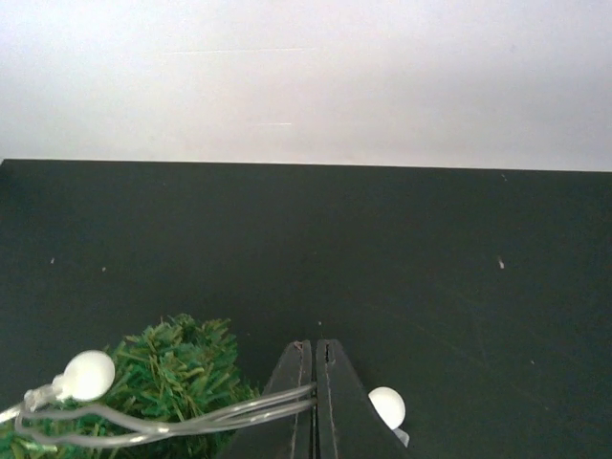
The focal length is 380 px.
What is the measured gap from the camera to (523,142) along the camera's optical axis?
1.513 feet

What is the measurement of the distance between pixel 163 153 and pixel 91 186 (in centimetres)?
12.9

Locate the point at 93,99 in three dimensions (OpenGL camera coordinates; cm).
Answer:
(-27.8, 17.4, -49.2)

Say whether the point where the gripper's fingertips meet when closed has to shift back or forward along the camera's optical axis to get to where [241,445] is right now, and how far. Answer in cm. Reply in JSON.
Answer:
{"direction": "back", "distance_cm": 4.4}

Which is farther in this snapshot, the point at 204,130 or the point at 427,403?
the point at 204,130

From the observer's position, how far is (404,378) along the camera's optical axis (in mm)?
399

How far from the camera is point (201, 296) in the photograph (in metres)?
0.47

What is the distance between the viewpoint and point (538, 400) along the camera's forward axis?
0.37 metres

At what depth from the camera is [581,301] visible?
413 mm

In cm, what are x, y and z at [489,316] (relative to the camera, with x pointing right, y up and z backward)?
(21.0, -9.6, -41.8)

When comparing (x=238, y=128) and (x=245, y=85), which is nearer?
(x=245, y=85)

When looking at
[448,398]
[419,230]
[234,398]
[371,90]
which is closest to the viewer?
[234,398]

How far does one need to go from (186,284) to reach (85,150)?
0.992 feet

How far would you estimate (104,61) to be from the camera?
1.426ft

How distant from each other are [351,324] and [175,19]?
377mm

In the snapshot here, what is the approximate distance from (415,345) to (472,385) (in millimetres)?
68

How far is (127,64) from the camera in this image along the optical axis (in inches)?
17.11

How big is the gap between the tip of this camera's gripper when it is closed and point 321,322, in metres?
0.35

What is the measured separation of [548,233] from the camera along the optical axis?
455mm

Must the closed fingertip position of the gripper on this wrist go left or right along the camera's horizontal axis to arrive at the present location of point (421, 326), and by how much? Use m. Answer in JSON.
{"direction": "right", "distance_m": 0.132}

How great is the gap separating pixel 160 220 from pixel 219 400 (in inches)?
14.53

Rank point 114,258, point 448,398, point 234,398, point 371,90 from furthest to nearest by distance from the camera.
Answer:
point 114,258 → point 371,90 → point 448,398 → point 234,398

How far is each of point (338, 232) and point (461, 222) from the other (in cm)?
15.8

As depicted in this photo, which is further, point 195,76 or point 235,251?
point 235,251

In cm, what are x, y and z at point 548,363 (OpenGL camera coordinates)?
(25.8, -13.9, -38.8)

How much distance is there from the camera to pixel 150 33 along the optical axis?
394 mm

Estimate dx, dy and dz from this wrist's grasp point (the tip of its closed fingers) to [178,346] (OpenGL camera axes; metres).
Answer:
(-0.081, -0.040, -0.141)
